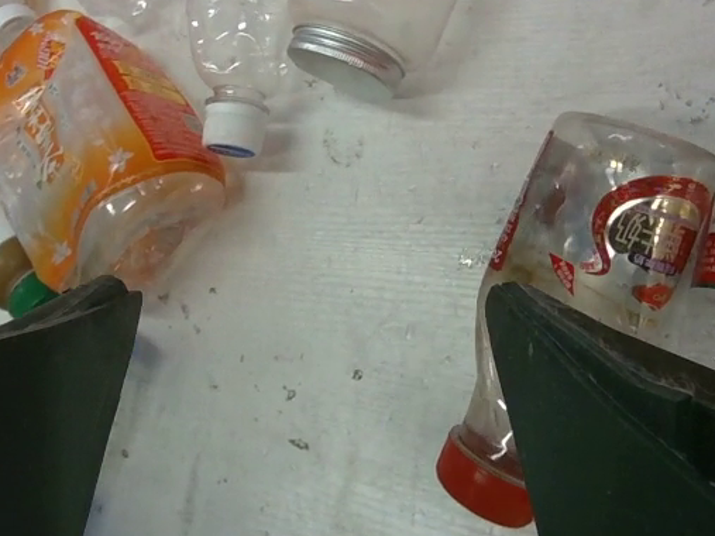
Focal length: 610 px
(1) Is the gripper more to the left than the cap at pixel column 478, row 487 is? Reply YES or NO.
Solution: YES
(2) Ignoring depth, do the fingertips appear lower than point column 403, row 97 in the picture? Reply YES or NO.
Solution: YES
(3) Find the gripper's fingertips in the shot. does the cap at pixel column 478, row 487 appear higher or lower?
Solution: lower
